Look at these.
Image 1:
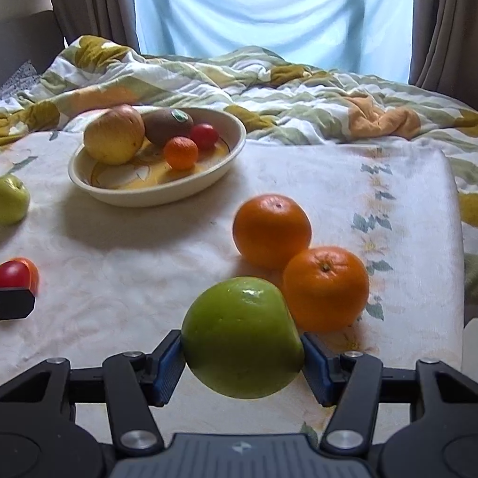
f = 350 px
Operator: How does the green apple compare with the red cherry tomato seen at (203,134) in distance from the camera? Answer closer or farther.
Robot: Closer.
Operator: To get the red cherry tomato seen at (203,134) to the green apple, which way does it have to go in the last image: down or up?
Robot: Down.
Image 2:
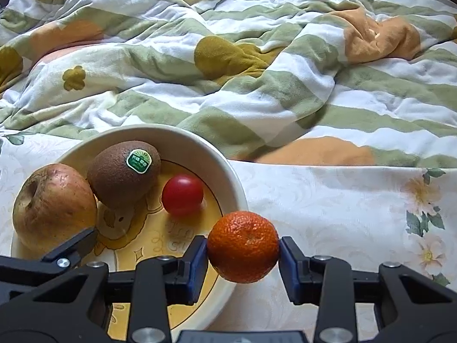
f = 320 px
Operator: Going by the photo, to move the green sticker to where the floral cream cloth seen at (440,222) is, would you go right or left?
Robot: Right.
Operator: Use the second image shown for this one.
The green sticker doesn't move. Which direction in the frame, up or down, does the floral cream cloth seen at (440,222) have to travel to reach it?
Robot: Up.
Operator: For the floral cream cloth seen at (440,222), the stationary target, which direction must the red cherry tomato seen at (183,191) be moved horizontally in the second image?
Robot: Right.
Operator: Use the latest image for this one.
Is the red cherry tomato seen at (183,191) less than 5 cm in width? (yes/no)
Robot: Yes.
